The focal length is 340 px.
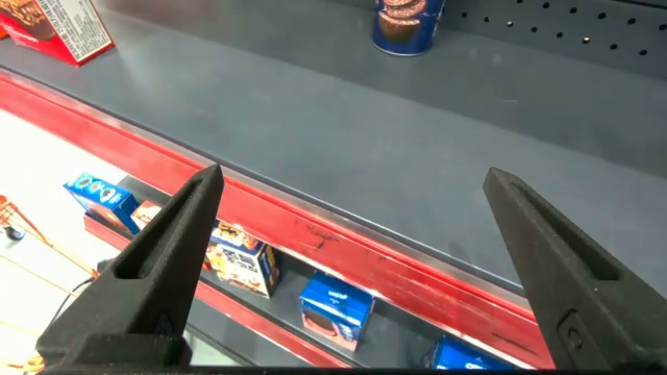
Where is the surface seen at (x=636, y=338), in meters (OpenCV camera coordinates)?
(0.056, 0.028, 0.063)

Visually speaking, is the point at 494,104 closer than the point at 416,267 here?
No

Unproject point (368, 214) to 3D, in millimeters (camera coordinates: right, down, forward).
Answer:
(26, 21, 249)

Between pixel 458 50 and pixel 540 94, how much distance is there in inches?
3.93

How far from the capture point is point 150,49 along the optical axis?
0.36 metres

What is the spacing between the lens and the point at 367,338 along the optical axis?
0.56 meters

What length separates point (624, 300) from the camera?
70 mm

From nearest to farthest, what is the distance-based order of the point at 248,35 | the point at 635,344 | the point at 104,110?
the point at 635,344 → the point at 104,110 → the point at 248,35

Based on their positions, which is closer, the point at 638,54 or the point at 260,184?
the point at 260,184

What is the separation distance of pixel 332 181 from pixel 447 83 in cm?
17.4

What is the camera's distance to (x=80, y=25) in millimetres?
339

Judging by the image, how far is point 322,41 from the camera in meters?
0.38

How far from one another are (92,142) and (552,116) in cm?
43.1

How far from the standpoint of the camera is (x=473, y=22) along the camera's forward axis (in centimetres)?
39.0

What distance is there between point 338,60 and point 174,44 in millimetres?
178

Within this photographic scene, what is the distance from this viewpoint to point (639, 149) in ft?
0.99

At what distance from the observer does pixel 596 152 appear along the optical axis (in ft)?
0.97

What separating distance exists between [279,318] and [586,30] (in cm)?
55.2

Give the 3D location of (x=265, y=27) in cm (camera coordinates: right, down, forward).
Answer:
(-7.8, -18.3, 39.5)

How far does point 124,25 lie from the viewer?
1.291 ft

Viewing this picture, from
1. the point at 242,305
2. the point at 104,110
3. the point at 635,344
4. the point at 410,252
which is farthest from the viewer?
the point at 242,305

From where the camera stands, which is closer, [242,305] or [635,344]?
[635,344]

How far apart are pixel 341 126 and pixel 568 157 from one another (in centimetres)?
19.7
